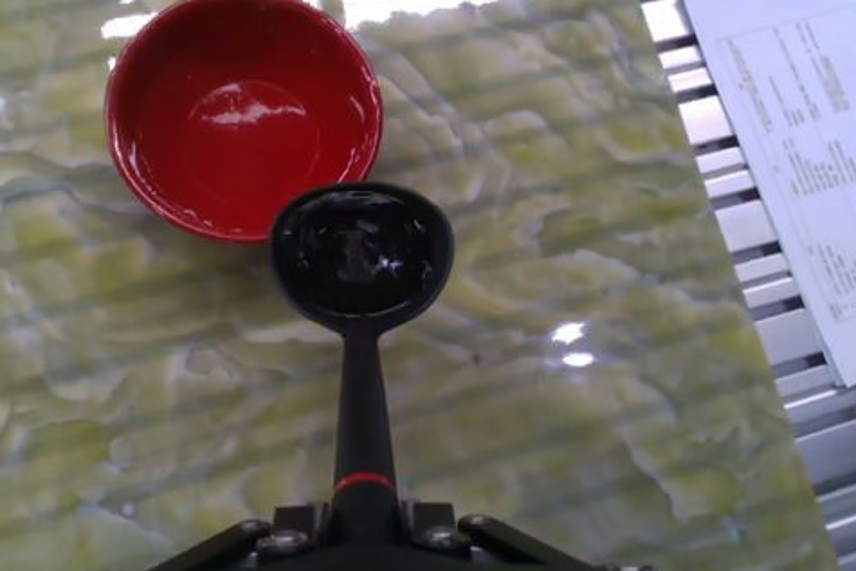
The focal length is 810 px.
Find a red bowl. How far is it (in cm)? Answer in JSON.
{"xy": [244, 103], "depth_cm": 52.7}
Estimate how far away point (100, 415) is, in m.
0.489
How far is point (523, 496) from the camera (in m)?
0.505
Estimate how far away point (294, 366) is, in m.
0.507
